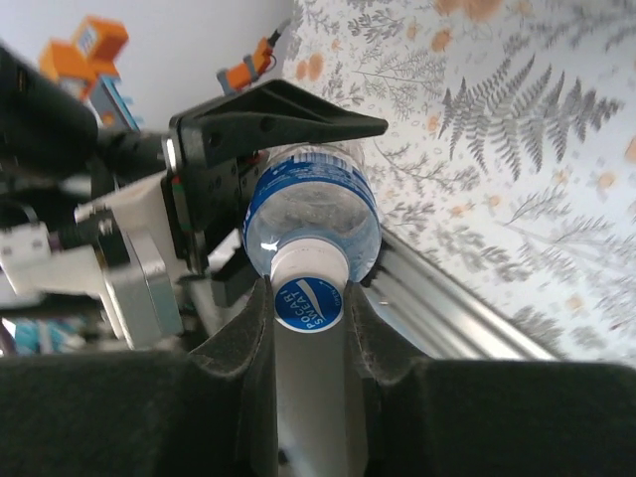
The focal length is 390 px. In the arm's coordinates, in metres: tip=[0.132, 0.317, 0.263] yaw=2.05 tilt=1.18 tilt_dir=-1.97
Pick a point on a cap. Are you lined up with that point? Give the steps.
Cap: at (307, 303)
Going straight down, the gripper lands at: (315, 287)
Offset right in the image ≈ 0.004 m
Offset up in the image ≈ -0.005 m
Image right, in the arm's axes = (cos(yaw), sin(yaw)) = (cos(2.05), sin(2.05)) = (-0.461, 0.887)
Image up, in the arm's axes = (-sin(yaw), cos(yaw)) = (-0.887, -0.461)
Move = offset right × image right + offset up × image up = 0.004 × (-0.461, 0.887) + (-0.005) × (-0.887, -0.461) = (0.003, 0.006) m
Goal = tip + move = (0.132, 0.317) + (0.003, 0.006) = (0.135, 0.323) m
Distance to move = √(0.003² + 0.006²) = 0.007 m
Lined up (within 0.02 m)? 0.007 < 0.02, so yes
